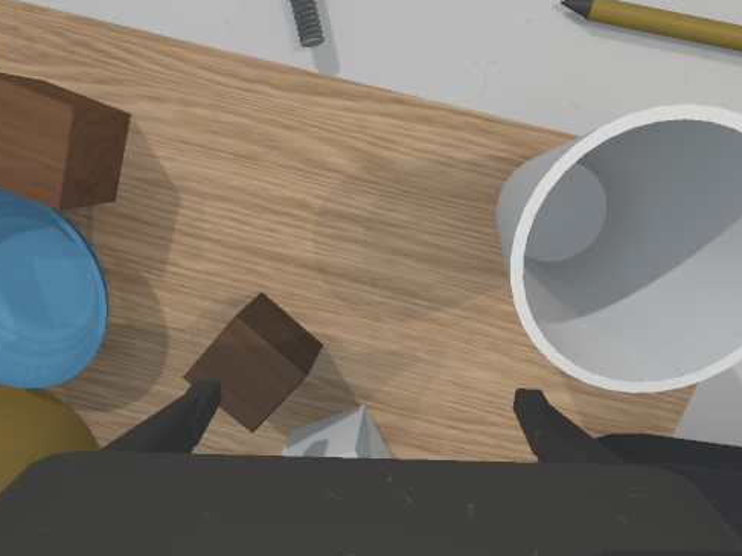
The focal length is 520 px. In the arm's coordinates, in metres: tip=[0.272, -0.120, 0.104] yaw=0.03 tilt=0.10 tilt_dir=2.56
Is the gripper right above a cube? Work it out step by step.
Cube: at (258, 361)
Going straight down, the gripper lands at: (383, 328)
Error right in the image ≈ -0.048 m
Error up in the image ≈ -0.005 m
Image right, in the arm's axes = (cos(yaw), sin(yaw)) = (cos(0.03), sin(0.03)) = (1.000, 0.030)
Image up, in the arm's axes = (-sin(yaw), cos(yaw)) = (-0.030, 1.000)
Move = error right · image right + error up · image up = -0.048 · (1.000, 0.030) + (-0.005) · (-0.030, 1.000) = (-0.048, -0.006) m
Target = tip + move = (0.272, -0.120) + (-0.048, -0.006) = (0.224, -0.126) m
Length of the move = √((-0.048)² + (-0.006)²) = 0.048 m
Lined up (within 0.02 m)? 0.048 ≥ 0.02, so no
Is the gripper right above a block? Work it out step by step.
Block: at (41, 140)
Going straight down, the gripper lands at: (383, 328)
Error right in the image ≈ -0.126 m
Error up in the image ≈ 0.080 m
Image right, in the arm's axes = (cos(yaw), sin(yaw)) = (cos(0.03), sin(0.03)) = (1.000, 0.030)
Image up, in the arm's axes = (-sin(yaw), cos(yaw)) = (-0.030, 1.000)
Move = error right · image right + error up · image up = -0.126 · (1.000, 0.030) + 0.080 · (-0.030, 1.000) = (-0.128, 0.076) m
Target = tip + move = (0.272, -0.120) + (-0.128, 0.076) = (0.144, -0.044) m
Length of the move = √((-0.128)² + 0.076²) = 0.149 m
Lined up (within 0.02 m)? 0.149 ≥ 0.02, so no
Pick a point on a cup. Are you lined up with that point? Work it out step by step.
Cup: at (657, 246)
Going straight down, the gripper lands at: (383, 328)
Error right in the image ≈ 0.097 m
Error up in the image ≈ 0.052 m
Image right, in the arm's axes = (cos(yaw), sin(yaw)) = (cos(0.03), sin(0.03)) = (1.000, 0.030)
Image up, in the arm's axes = (-sin(yaw), cos(yaw)) = (-0.030, 1.000)
Move = error right · image right + error up · image up = 0.097 · (1.000, 0.030) + 0.052 · (-0.030, 1.000) = (0.095, 0.055) m
Target = tip + move = (0.272, -0.120) + (0.095, 0.055) = (0.367, -0.065) m
Length of the move = √(0.095² + 0.055²) = 0.110 m
Lined up (within 0.02 m)? 0.110 ≥ 0.02, so no
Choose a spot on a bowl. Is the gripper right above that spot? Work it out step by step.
Bowl: at (2, 284)
Going straight down, the gripper lands at: (383, 328)
Error right in the image ≈ -0.185 m
Error up in the image ≈ 0.015 m
Image right, in the arm's axes = (cos(yaw), sin(yaw)) = (cos(0.03), sin(0.03)) = (1.000, 0.030)
Image up, in the arm's axes = (-sin(yaw), cos(yaw)) = (-0.030, 1.000)
Move = error right · image right + error up · image up = -0.185 · (1.000, 0.030) + 0.015 · (-0.030, 1.000) = (-0.185, 0.009) m
Target = tip + move = (0.272, -0.120) + (-0.185, 0.009) = (0.087, -0.111) m
Length of the move = √((-0.185)² + 0.009²) = 0.185 m
Lined up (within 0.02 m)? 0.185 ≥ 0.02, so no
